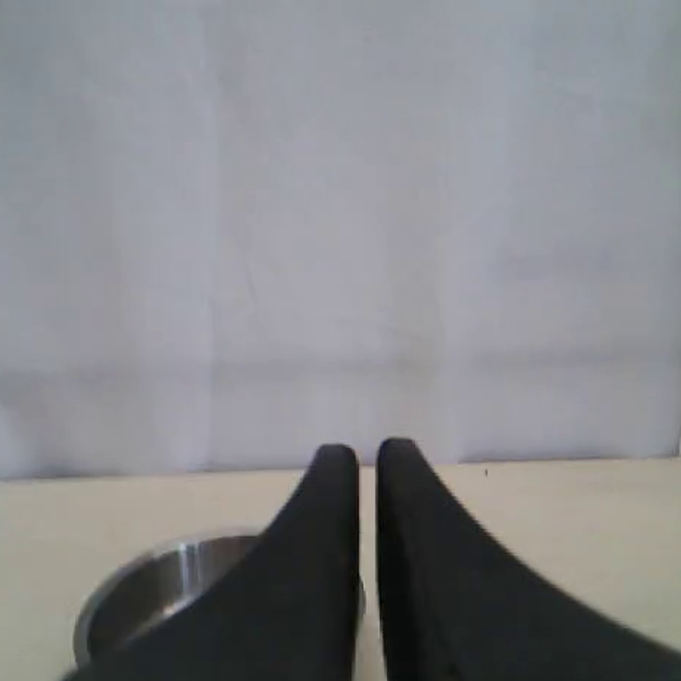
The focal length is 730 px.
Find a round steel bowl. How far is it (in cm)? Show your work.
Location: (167, 576)
Edges: (74, 634), (248, 530)
Apparent size = sqrt((248 - 74)**2 + (634 - 530)**2) = 203 px
True size ~ 14.1 cm
Distance = focal length * true size / apparent size = 730 * 14.1 / 203 = 50.7 cm
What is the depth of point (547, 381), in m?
0.716
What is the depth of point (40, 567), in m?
0.590
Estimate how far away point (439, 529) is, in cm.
8.5
